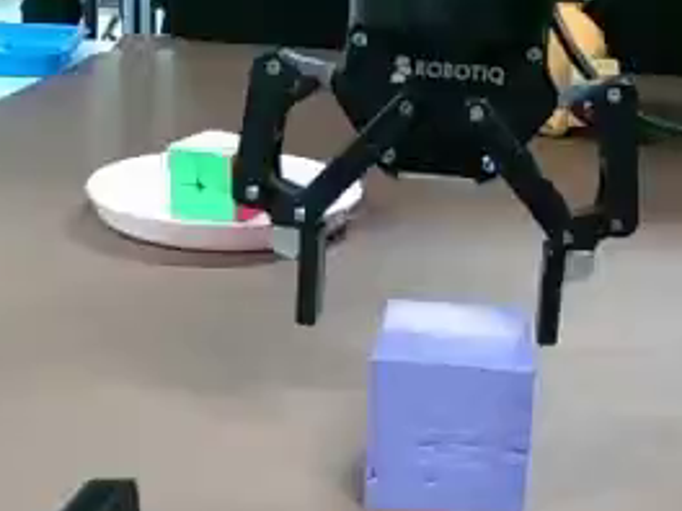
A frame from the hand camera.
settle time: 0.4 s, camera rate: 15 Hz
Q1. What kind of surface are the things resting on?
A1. They are on a brownish-grey tabletop.

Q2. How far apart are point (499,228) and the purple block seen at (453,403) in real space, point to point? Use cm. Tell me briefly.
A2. Around 36.2cm.

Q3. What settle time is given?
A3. The settle time is 0.4 s.

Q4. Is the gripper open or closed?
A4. The gripper is open.

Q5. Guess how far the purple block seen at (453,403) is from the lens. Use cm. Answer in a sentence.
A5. The depth is 36.0cm.

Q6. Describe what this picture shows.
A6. A black Robotiq gripper hangs with its fingers apart near a purple block on a brownish table, with a shallow white dish holding a green-sided block behind it.

